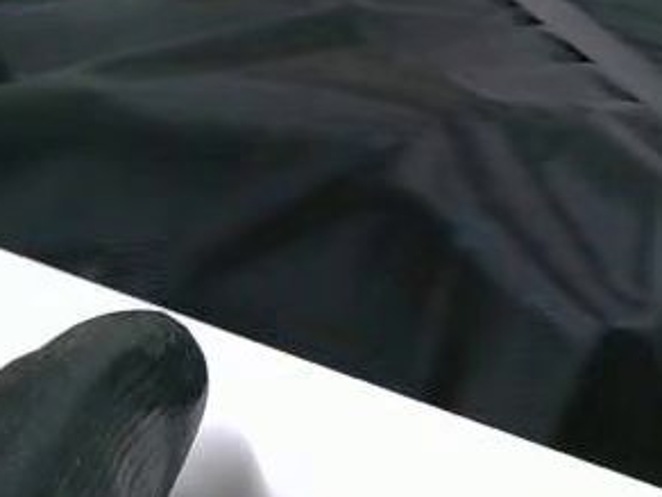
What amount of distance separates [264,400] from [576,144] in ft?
0.40

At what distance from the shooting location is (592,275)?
0.551 ft

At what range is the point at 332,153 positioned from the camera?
0.21m

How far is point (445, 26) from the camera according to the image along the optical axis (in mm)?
313

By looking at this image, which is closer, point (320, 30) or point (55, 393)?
point (55, 393)

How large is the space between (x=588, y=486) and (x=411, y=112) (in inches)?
5.26

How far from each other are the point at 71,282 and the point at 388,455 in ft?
0.19

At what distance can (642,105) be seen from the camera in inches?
9.78

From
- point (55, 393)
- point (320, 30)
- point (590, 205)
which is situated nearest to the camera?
point (55, 393)

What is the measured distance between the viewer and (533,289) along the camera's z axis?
16.3 cm

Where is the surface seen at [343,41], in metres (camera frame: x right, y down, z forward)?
(0.004, -0.066, 0.293)

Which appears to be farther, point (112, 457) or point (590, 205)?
point (590, 205)

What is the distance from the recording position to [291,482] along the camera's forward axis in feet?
0.41

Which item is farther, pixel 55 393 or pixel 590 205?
pixel 590 205

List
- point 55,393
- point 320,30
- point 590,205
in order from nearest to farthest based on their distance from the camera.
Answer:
1. point 55,393
2. point 590,205
3. point 320,30

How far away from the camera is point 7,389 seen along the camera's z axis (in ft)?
0.25

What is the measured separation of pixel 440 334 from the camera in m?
0.16

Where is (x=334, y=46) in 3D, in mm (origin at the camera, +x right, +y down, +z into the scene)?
(1, -63, 287)

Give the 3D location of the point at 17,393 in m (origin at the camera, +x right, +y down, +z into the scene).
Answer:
(-0.025, 0.012, 0.076)

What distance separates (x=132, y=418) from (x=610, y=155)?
16.0cm

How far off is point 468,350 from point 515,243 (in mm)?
31

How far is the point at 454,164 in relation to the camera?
0.686 ft
